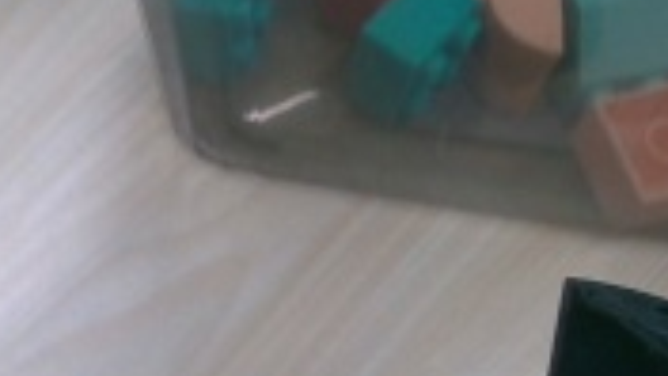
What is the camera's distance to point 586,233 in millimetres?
265

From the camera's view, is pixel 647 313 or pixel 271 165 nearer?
pixel 647 313

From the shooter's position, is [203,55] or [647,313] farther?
[203,55]

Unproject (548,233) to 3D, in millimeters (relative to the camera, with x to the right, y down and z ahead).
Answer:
(61, 14, 263)

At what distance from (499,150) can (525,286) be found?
48mm

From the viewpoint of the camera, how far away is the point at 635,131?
20.7 cm

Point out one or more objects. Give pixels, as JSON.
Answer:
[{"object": "clear plastic bin", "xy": [487, 188]}]

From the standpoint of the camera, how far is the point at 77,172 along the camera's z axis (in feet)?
0.82

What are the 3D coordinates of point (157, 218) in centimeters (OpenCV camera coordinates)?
(-5.4, 0.9, 24.7)

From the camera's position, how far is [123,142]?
25.8cm

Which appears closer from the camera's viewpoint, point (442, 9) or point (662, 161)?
point (442, 9)

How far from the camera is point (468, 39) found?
0.18m

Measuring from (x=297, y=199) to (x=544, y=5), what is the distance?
10.6cm

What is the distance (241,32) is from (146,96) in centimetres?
8.7

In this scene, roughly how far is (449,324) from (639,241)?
0.207ft

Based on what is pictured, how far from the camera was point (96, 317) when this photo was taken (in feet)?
0.76

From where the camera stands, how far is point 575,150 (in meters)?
0.22

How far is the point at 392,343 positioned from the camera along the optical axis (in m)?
0.24
